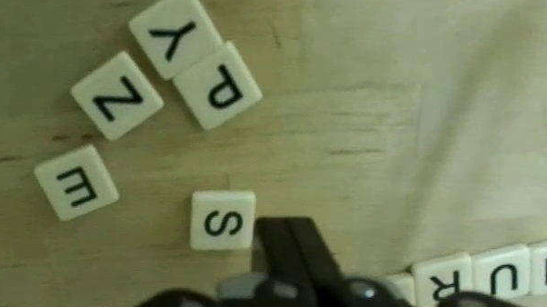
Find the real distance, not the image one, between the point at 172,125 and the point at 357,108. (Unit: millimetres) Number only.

53

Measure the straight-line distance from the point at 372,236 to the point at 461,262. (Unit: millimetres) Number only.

30

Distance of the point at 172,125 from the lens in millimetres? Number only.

187

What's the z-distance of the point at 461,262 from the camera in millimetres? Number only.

224

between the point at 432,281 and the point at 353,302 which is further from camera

point at 432,281

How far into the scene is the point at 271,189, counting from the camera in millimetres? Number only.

203

